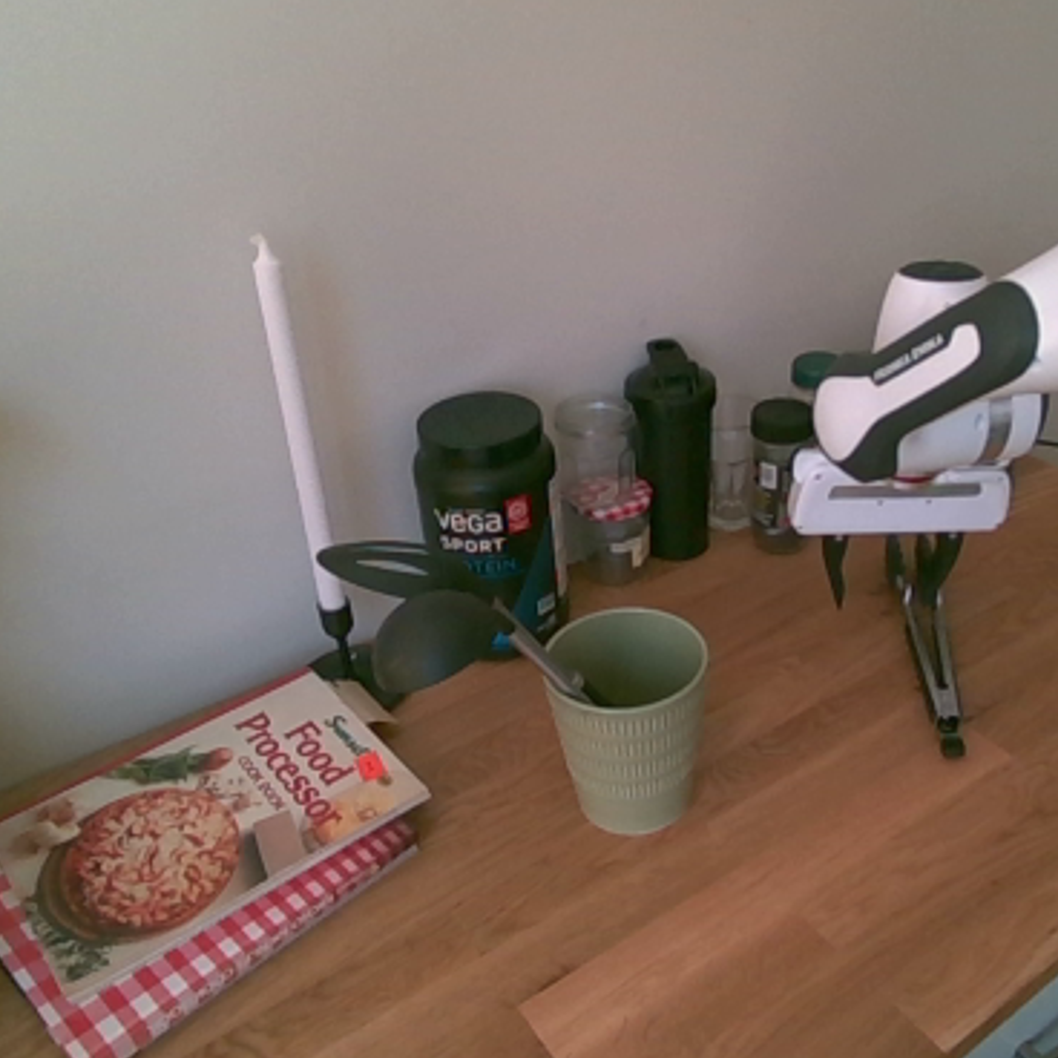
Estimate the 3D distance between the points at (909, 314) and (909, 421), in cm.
16.3
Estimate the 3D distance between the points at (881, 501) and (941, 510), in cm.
5.8
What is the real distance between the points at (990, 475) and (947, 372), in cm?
30.0
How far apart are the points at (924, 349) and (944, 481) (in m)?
0.291
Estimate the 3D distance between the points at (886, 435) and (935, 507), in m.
0.249
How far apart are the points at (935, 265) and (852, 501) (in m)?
0.221
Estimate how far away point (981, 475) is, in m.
0.998
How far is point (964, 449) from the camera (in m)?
0.847
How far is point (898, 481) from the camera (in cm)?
99.4
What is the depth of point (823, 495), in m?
1.010
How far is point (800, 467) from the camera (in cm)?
100.8
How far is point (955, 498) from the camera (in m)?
1.022
